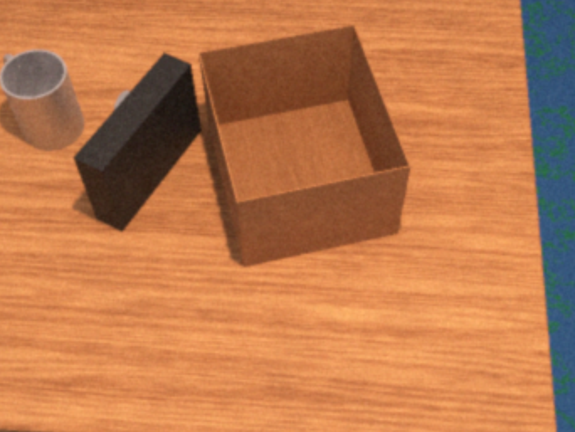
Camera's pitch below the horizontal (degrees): 57
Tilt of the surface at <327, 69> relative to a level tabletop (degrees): 90
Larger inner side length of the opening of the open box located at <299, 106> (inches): 8
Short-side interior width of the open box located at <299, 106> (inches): 7
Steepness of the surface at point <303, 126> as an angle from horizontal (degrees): 0
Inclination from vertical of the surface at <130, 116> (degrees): 90
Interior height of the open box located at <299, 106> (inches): 5
